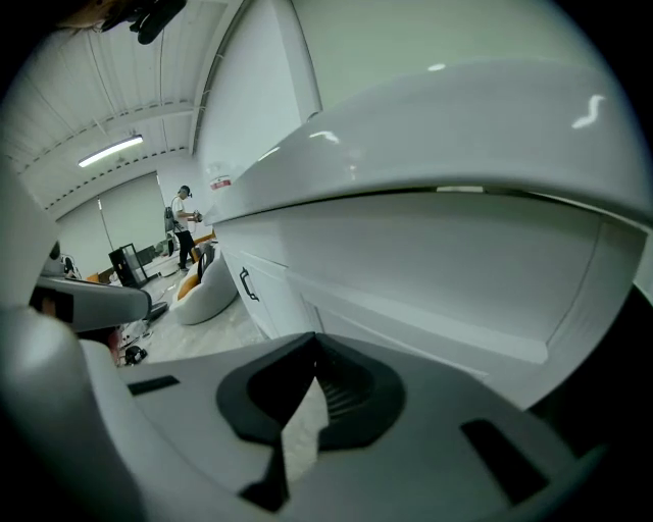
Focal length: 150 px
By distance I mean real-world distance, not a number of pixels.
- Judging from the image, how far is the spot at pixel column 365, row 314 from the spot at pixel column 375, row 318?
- Around 11 millimetres.
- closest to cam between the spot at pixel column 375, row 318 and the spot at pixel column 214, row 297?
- The spot at pixel column 375, row 318.
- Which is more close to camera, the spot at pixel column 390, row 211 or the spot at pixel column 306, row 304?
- The spot at pixel column 390, row 211.
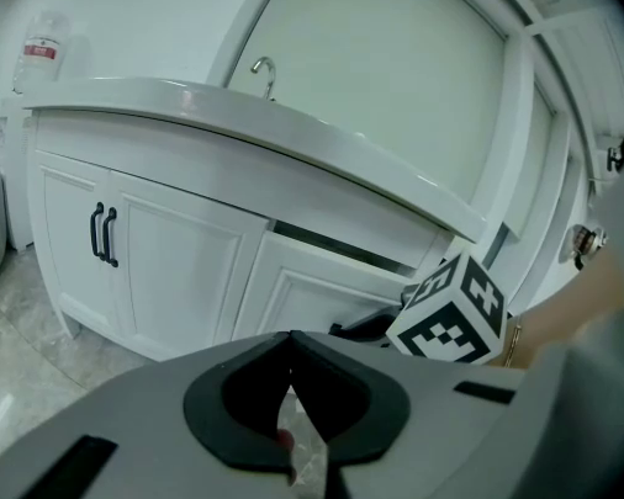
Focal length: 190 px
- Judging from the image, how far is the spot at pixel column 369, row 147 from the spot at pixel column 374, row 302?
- Around 288 millimetres.
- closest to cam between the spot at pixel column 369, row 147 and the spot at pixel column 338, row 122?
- The spot at pixel column 369, row 147.
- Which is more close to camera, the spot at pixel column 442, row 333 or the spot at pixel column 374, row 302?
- The spot at pixel column 442, row 333.
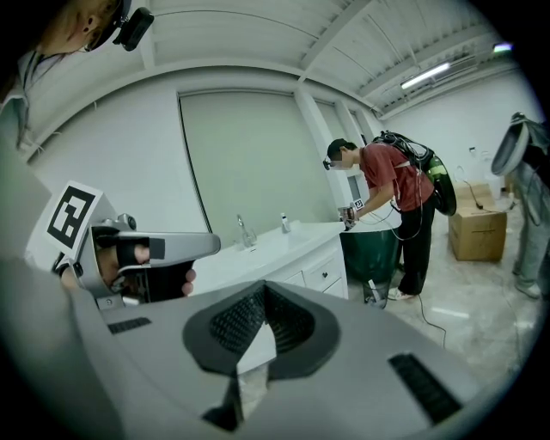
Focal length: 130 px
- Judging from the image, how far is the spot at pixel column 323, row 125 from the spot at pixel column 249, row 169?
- Around 1242 millimetres.
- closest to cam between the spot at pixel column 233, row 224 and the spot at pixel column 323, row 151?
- The spot at pixel column 233, row 224.
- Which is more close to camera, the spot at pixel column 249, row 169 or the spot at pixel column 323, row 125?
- The spot at pixel column 249, row 169.
